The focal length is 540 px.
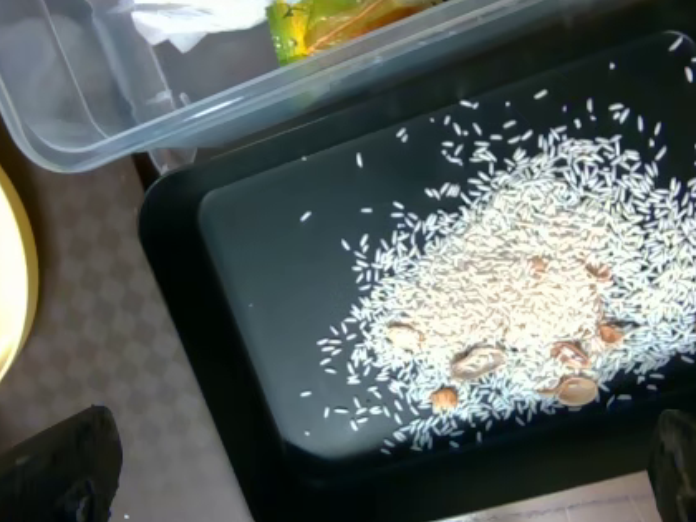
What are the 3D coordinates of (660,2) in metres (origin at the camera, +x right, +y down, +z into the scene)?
(0.127, -0.105, 0.209)

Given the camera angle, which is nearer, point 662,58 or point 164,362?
point 662,58

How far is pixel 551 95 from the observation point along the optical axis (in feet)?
0.788

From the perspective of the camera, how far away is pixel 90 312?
11.61 inches

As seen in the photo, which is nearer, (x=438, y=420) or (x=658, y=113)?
(x=658, y=113)

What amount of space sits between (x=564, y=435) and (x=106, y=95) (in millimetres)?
268

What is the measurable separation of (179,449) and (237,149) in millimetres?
168

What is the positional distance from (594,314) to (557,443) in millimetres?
68

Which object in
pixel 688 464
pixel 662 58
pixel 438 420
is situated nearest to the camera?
pixel 688 464

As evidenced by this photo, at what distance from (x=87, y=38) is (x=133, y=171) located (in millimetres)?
64

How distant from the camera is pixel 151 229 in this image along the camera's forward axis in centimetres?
24.7

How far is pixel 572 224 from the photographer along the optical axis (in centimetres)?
24.7

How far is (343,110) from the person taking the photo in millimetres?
239

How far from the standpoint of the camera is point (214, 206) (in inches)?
10.80

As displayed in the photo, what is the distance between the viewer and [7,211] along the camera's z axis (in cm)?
28.6

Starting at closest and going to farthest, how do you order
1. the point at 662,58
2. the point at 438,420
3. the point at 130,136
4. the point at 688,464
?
the point at 688,464
the point at 130,136
the point at 662,58
the point at 438,420

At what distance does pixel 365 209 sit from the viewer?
263 mm

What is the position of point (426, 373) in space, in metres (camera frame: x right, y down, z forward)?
(0.040, 0.057, 0.272)

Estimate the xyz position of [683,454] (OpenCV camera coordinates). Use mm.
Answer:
(54, 31, 82)

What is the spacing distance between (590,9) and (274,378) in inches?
9.16

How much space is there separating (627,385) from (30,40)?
0.951 feet

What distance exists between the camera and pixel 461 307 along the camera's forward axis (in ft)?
0.860
